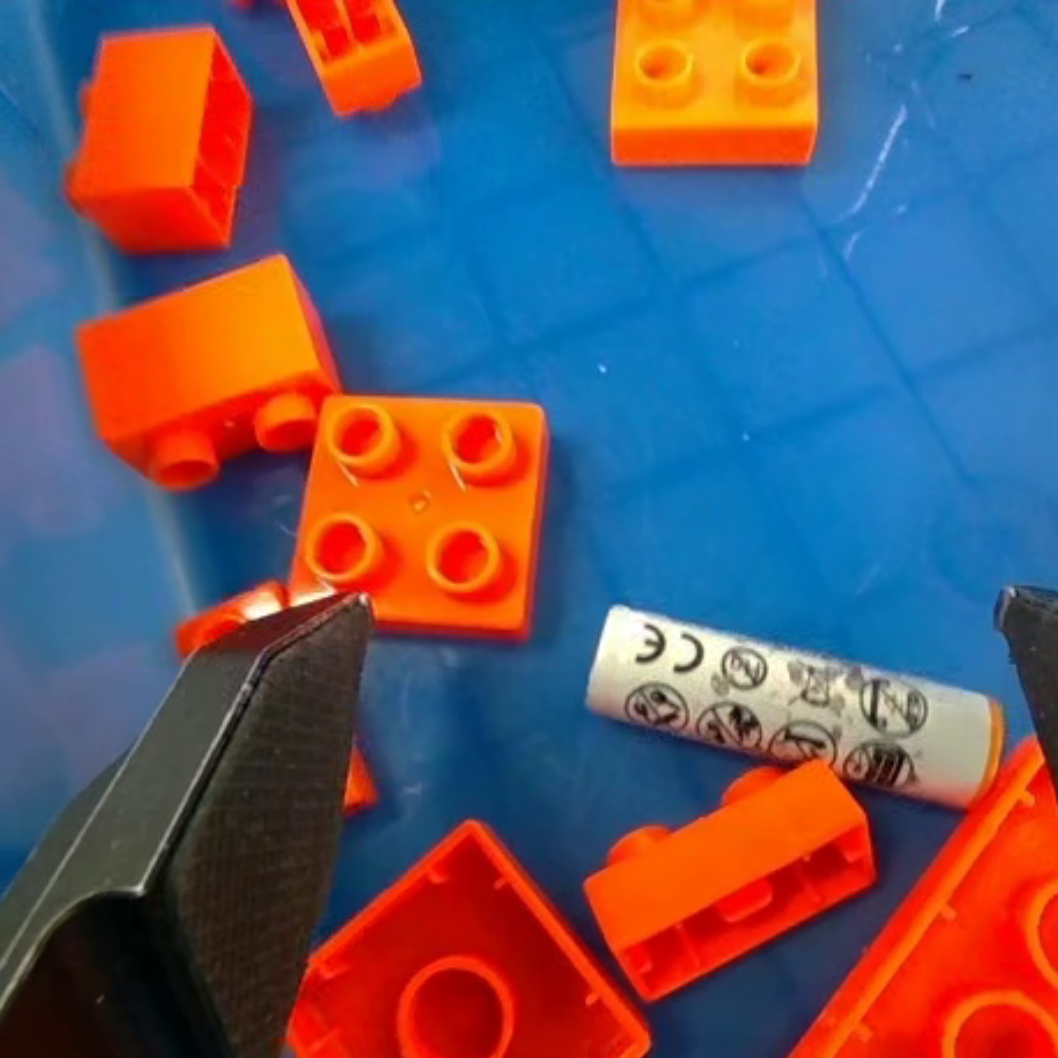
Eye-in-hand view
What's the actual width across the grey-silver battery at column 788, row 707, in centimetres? 1.4 centimetres
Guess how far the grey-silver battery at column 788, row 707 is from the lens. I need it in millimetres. 114 millimetres
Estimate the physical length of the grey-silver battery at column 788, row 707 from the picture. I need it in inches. 2.0 inches
